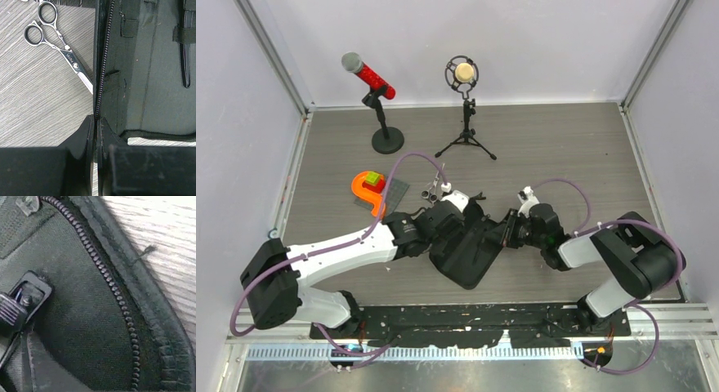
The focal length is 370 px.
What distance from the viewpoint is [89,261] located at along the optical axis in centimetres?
12.8

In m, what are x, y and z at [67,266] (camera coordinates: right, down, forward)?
(-0.011, -0.010, 0.136)

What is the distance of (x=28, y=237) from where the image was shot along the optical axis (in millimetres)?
147

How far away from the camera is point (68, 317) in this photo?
137 mm

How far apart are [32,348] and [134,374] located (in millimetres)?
33

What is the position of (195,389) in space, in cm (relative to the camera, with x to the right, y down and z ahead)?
(2.7, 2.7, 11.5)

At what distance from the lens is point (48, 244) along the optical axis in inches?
5.57

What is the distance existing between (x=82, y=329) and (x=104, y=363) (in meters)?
0.01

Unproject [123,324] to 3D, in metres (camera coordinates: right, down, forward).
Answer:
(0.007, 0.010, 0.123)

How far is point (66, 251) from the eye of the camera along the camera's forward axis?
13.6 cm

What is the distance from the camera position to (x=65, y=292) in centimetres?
13.8

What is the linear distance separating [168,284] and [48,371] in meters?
0.05

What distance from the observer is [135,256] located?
12.2 centimetres

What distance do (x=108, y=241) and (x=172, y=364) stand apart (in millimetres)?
43

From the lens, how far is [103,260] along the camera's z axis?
0.386 feet

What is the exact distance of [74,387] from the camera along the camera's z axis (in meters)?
0.09

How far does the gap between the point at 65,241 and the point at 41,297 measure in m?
0.02

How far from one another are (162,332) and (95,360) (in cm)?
2.8
